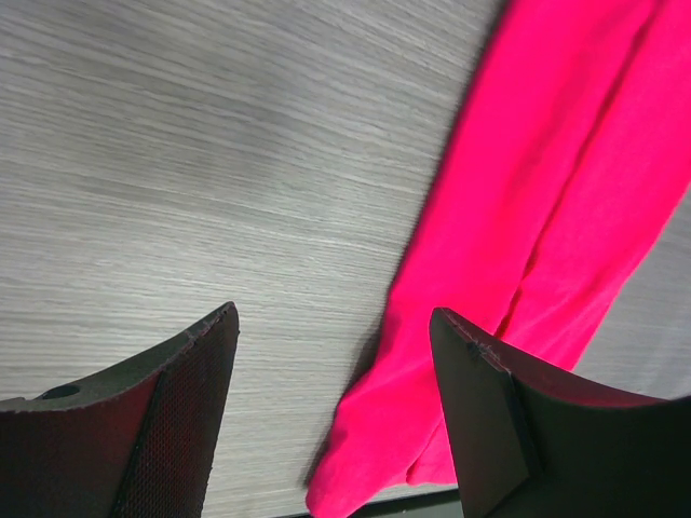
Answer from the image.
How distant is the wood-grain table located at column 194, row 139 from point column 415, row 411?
~0.223 m
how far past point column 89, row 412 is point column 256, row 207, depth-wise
~0.143 m
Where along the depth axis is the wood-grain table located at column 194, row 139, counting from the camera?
~0.178 m
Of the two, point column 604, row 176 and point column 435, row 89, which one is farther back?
point column 604, row 176
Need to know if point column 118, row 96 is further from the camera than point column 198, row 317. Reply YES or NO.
NO
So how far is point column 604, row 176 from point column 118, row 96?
~0.279 m
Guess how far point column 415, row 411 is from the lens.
~0.293 m
